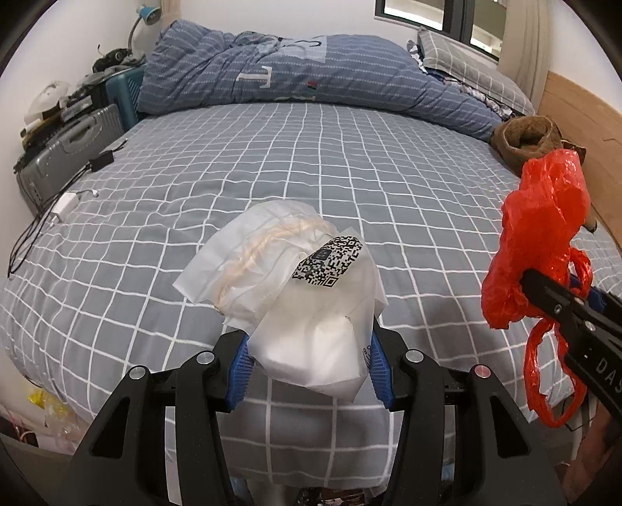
Operator: Do you think the white translucent drawstring bag at x=303, y=303 or the folded blue quilt at x=311, y=70 is closer to the camera?
Robot: Looks like the white translucent drawstring bag.
Operator: Do you think pixel x=405, y=204 or the bed at x=311, y=163 is closer to the camera?
Robot: Looks like pixel x=405, y=204.
Operator: Do you think pixel x=225, y=368 or pixel x=451, y=164 is closer to the camera?
Robot: Looks like pixel x=225, y=368.
Operator: Do you think pixel x=354, y=321 or pixel x=122, y=147 is closer to the camera?
Robot: Looks like pixel x=354, y=321.
Operator: Do you think pixel x=366, y=143 or pixel x=371, y=231 is closer to the camera?
Robot: Looks like pixel x=371, y=231.
Operator: How far off is the bed at x=311, y=163 from the white translucent drawstring bag at x=303, y=303?
Robot: Roughly 36.1 centimetres in a straight line.
